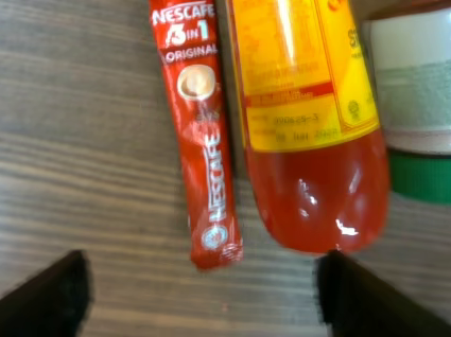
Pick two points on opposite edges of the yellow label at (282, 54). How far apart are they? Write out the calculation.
True span ≈ 4.5 cm
Edges: (240, 63), (357, 38)
Span in the image = √((357 - 240)² + (63 - 38)²) = 120 px
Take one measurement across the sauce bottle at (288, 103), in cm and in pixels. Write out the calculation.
True span ≈ 5.0 cm
Edges: (240, 109), (370, 93)
Span in the image = √((370 - 240)² + (109 - 93)²) = 131 px
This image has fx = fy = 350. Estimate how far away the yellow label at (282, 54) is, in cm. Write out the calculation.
Distance = focal length × true span / span in the image = 350 × 4.5 / 120 = 13.1 cm
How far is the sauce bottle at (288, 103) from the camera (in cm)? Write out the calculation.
Distance = focal length × true span / span in the image = 350 × 5.0 / 131 = 13.4 cm
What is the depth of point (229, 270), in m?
0.209
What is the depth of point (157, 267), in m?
0.200
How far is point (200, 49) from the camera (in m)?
0.156
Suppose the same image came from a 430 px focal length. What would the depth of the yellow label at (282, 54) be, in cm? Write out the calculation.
Distance = focal length × true span / span in the image = 430 × 4.5 / 120 = 16.1 cm
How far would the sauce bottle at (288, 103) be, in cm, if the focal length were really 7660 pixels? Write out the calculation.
Distance = focal length × true span / span in the image = 7660 × 5.0 / 131 = 292.4 cm
